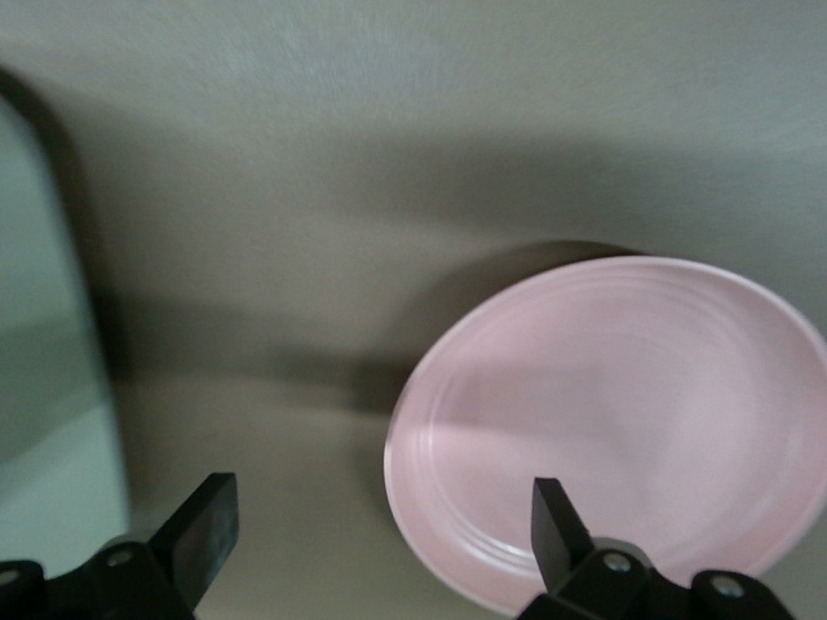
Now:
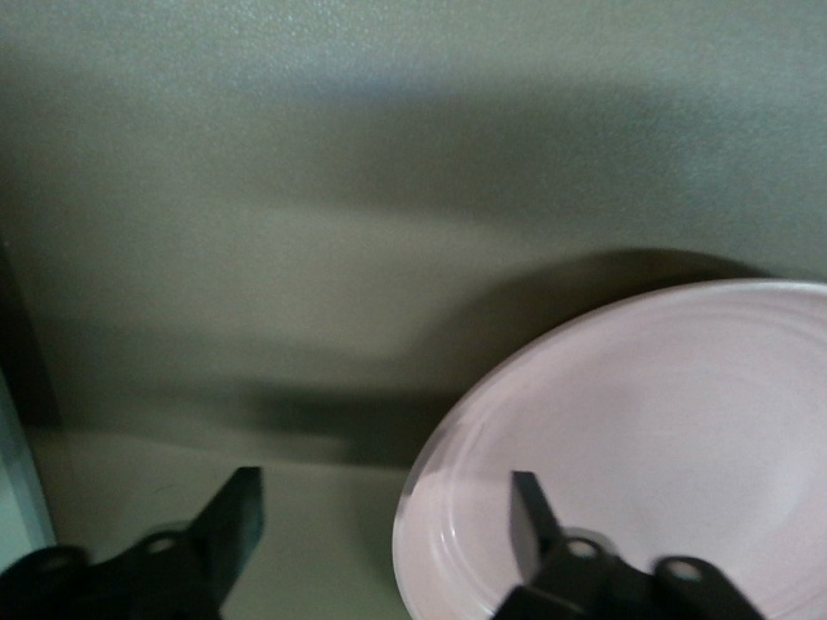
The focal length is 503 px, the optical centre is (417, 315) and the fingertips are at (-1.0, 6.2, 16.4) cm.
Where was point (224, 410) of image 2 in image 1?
[254, 369]
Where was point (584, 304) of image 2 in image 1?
[516, 280]
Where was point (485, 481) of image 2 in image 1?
[455, 424]
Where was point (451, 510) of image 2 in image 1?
[431, 449]
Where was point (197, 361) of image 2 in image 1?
[237, 331]
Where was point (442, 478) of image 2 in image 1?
[421, 420]
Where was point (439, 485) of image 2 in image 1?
[420, 426]
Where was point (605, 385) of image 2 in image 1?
[538, 343]
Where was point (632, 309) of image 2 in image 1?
[546, 280]
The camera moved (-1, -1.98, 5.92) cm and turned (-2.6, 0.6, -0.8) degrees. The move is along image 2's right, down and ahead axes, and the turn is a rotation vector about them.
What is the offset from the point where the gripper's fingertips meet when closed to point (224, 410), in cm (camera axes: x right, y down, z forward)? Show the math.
Match in image 1: (254, 369)
Lens distortion: small
Corrected for the turn = (254, 369) rotated by (2.6, -0.6, 0.8) degrees = (248, 344)
Disparity in y = 344 - 410 = -66 px
Pixels from centre = 344 - 315 = 29 px
Depth = (focal length × move down - pixels from centre × move ahead) / disparity = (503 × (-1.98) - 29 × 5.92) / (-66) = (-995.94 - 171.68) / (-66) = -1167.62 / (-66) = 17.7 cm
Right of the camera = (x - centre x) × depth / focal length = (224 - 417) × 17.7 / 503 = -6.8 cm
Down from the camera = (y - centre y) × depth / focal length = (410 - 315) × 17.7 / 503 = 3.3 cm
From the fingertips = (right, down, depth) - fingertips = (-6.8, 3.3, 17.7) - (-1.0, 6.2, 16.4) = (-5.8, -2.9, 1.3) cm
Between the fingers? no
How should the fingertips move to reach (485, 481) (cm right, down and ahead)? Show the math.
Match in image 1: (455, 424)
Lens distortion: small
Corrected for the turn = (455, 424) rotated by (2.6, -0.6, 0.8) degrees = (448, 401)
Disparity in y = 401 - 481 = -80 px
Pixels from centre = 401 - 315 = 86 px
Depth = (focal length × move down - pixels from centre × move ahead) / disparity = (503 × (-1.98) - 86 × 5.92) / (-80) = (-995.94 - 509.12) / (-80) = -1505.06 / (-80) = 18.8 cm
Right of the camera = (x - centre x) × depth / focal length = (485 - 417) × 18.8 / 503 = 2.5 cm
Down from the camera = (y - centre y) × depth / focal length = (481 - 315) × 18.8 / 503 = 6.2 cm
From the fingertips = (right, down, depth) - fingertips = (2.5, 6.2, 18.8) - (-1.0, 6.2, 16.4) = (3.5, 0.0, 2.4) cm
Between the fingers? no
